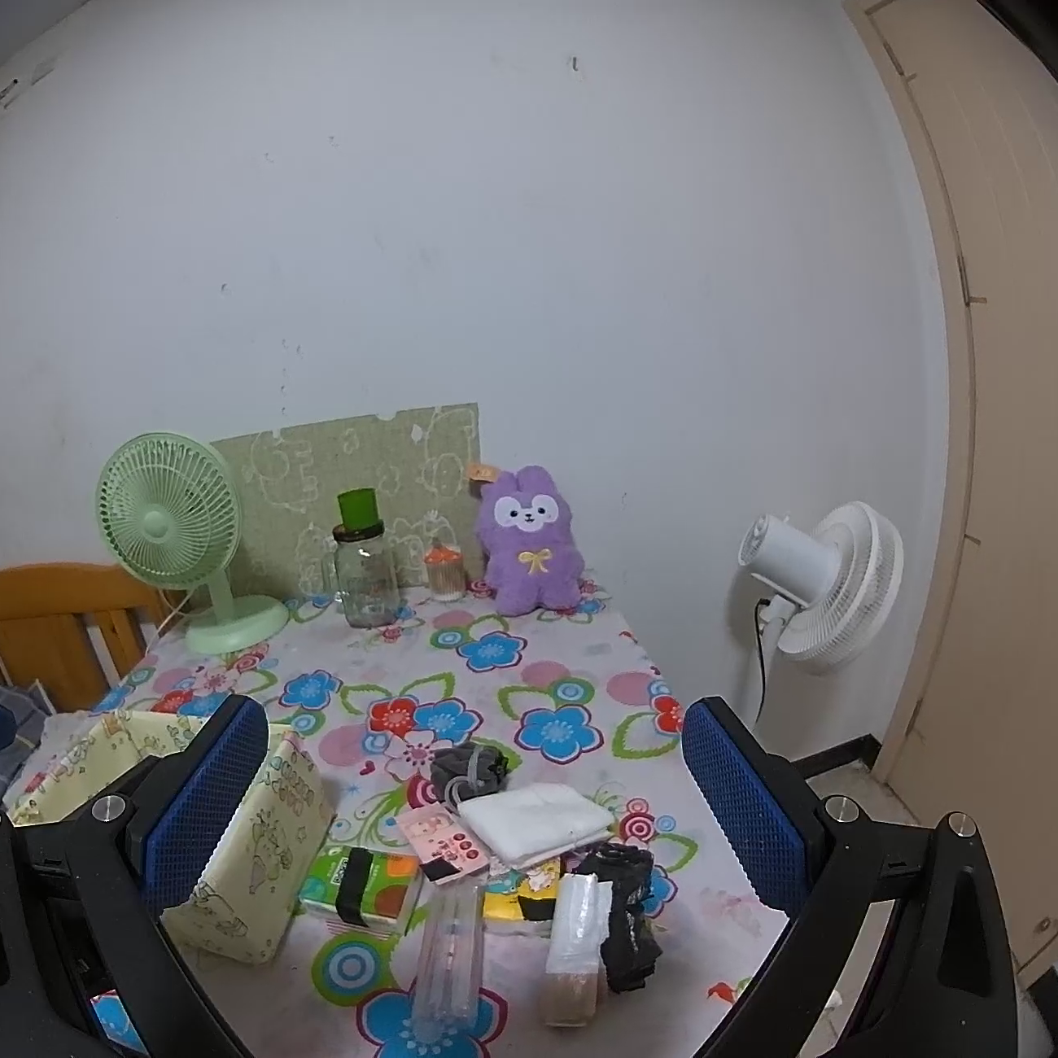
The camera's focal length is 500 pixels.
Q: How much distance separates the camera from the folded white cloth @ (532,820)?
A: 29.5 cm
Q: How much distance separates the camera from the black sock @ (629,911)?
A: 22.5 cm
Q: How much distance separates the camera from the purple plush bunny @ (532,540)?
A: 68.3 cm
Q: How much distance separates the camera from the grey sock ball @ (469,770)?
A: 36.6 cm
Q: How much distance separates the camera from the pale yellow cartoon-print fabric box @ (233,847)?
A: 22.4 cm
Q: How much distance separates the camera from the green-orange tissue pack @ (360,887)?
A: 27.0 cm
